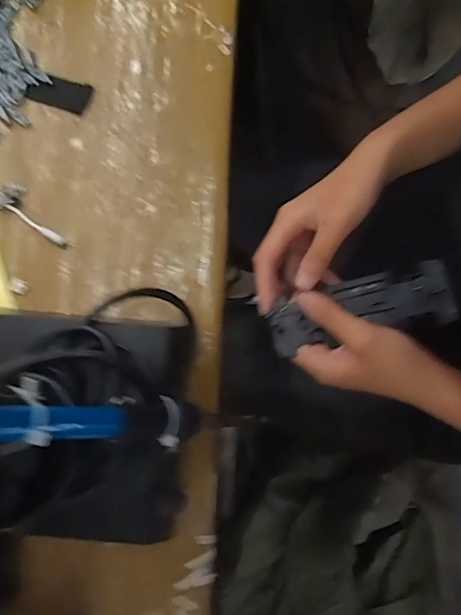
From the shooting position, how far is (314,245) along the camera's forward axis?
0.33 m

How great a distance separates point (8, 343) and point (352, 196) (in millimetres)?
259

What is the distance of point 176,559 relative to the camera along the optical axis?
11.23 inches

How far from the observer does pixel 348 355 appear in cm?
30.7

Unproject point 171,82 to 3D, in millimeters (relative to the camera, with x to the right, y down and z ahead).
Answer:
(-47, -180, 354)

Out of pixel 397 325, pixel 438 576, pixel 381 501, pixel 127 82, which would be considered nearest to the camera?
pixel 397 325

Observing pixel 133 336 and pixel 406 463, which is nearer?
pixel 133 336

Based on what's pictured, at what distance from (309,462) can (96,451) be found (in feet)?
2.27

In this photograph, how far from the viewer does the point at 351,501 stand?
2.394 feet

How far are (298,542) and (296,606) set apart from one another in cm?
11.6

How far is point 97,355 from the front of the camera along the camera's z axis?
23.2cm

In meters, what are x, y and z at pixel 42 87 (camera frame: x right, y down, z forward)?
(-0.149, -0.175, 0.350)

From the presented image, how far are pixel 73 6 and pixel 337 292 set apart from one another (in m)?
0.32

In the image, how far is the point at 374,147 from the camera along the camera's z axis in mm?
342

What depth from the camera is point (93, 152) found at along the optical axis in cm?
34.3

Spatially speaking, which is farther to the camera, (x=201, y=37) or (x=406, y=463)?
(x=406, y=463)

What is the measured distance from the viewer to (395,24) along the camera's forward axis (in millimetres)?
567

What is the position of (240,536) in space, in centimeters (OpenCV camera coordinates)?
(1.9, 42.3, 82.1)

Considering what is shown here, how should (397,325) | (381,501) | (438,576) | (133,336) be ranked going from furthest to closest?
1. (438,576)
2. (381,501)
3. (397,325)
4. (133,336)

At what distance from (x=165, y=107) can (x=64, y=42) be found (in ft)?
0.34

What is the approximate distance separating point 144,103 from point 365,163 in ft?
0.59

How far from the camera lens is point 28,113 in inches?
13.69

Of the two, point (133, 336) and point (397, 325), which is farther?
point (397, 325)
